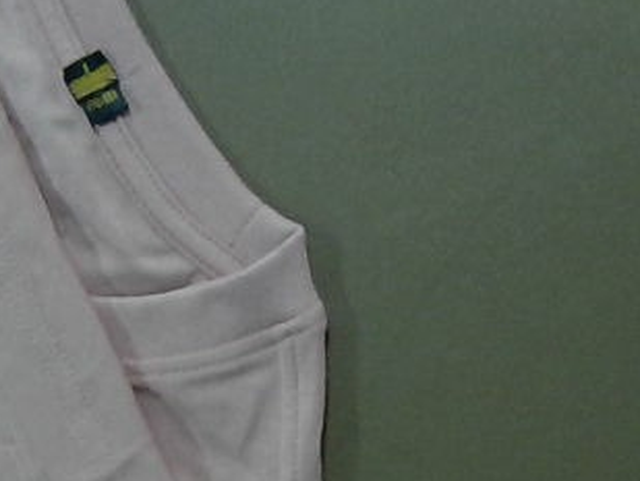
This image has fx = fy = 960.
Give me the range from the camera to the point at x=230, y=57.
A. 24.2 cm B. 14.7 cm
A
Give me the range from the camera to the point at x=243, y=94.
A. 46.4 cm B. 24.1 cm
B
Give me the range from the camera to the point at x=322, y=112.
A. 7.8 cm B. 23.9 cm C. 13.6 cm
B
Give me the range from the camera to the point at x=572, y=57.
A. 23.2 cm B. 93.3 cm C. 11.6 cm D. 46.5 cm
A
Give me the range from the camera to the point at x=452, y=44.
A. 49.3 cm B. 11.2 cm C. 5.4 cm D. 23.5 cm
D
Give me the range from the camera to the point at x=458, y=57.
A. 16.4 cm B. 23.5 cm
B
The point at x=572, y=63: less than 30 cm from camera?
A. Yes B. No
A
